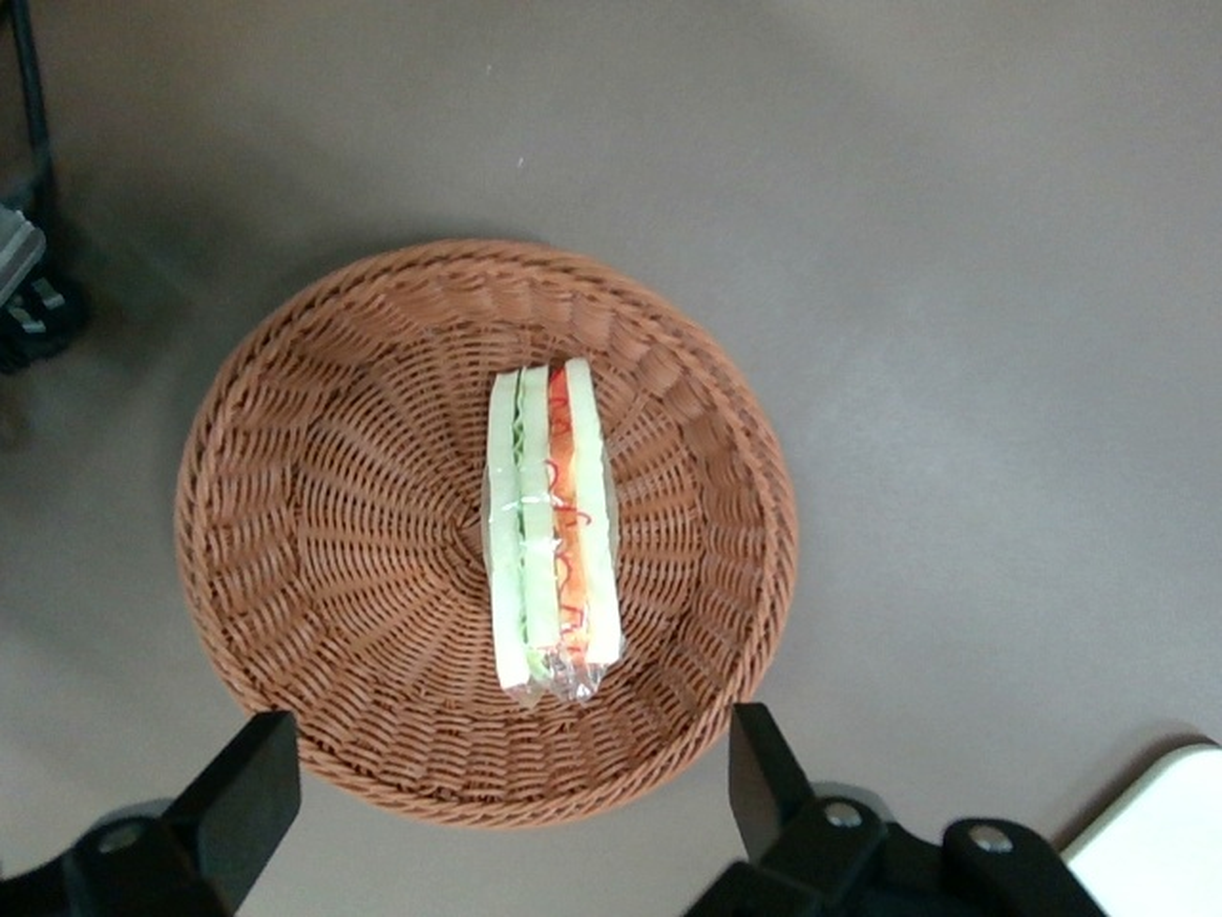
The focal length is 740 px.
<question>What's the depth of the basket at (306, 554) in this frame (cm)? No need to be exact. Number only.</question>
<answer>38</answer>
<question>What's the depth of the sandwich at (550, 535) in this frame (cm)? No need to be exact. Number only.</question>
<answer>33</answer>
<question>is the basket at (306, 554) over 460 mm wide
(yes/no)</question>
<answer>No.</answer>
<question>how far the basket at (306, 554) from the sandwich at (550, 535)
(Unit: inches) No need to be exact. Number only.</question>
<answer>6</answer>
